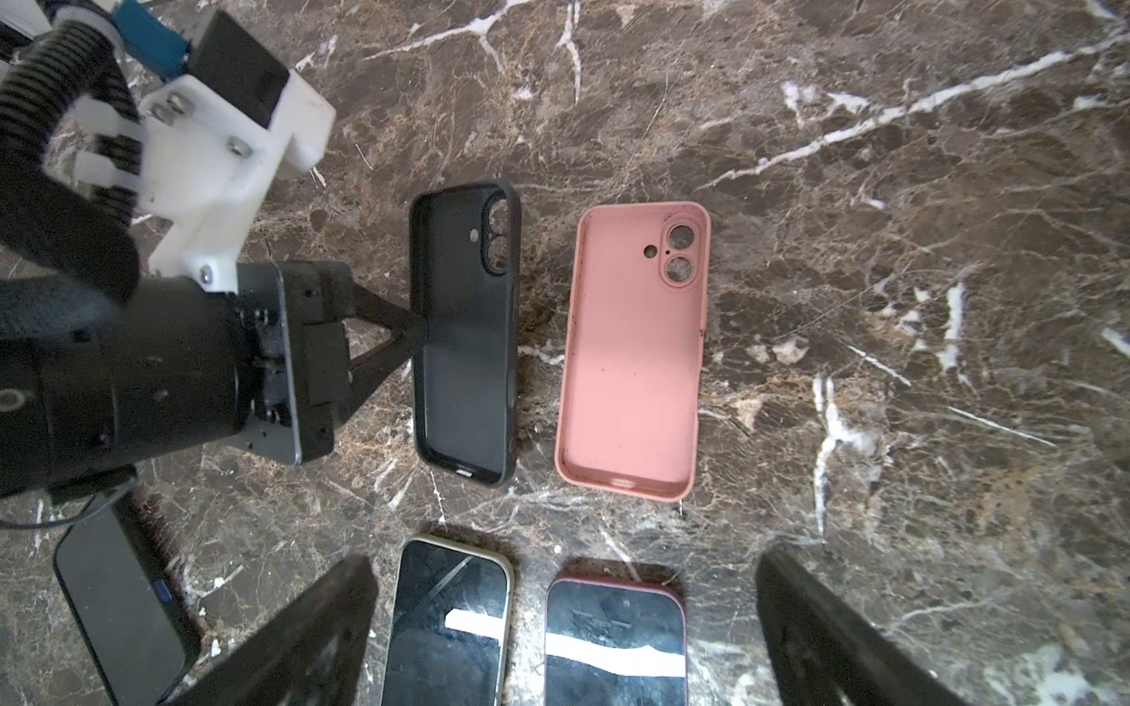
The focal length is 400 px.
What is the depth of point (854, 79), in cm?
21.3
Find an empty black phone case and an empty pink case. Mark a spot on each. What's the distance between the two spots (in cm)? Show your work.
Empty black phone case: pixel (465, 342), depth ≈ 22.2 cm
Empty pink case: pixel (636, 355), depth ≈ 22.0 cm
Difference in the image plane ≈ 9.6 cm
Depth difference = 22.2 − 22.0 = 0.2 cm
Total distance = √(difference in the image plane² + depth difference²) = √(9.6² + 0.2²) = 9.6 cm
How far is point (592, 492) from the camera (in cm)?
21.9
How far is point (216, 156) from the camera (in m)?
0.148
